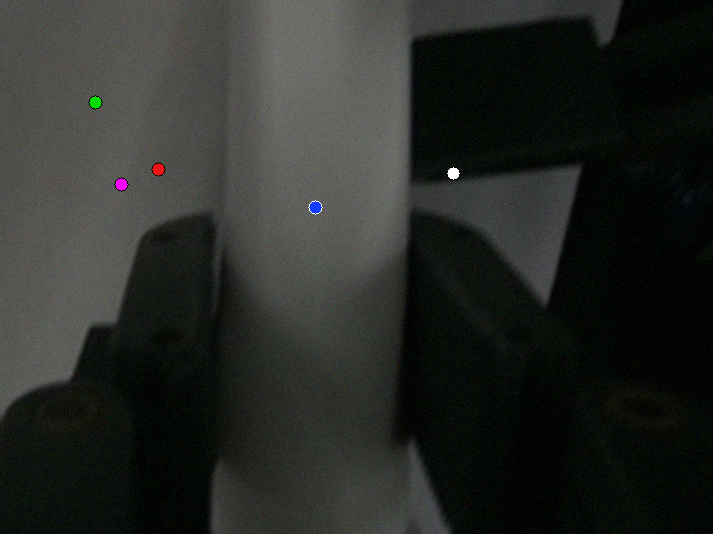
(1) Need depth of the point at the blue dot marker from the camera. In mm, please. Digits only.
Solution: 78
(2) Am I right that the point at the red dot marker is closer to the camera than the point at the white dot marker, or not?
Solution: No
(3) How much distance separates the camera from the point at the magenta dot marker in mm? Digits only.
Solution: 164
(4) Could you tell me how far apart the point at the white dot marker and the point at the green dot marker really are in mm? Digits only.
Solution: 76
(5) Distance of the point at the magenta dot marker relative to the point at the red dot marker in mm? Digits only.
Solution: 9
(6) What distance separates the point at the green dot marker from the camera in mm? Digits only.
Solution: 161
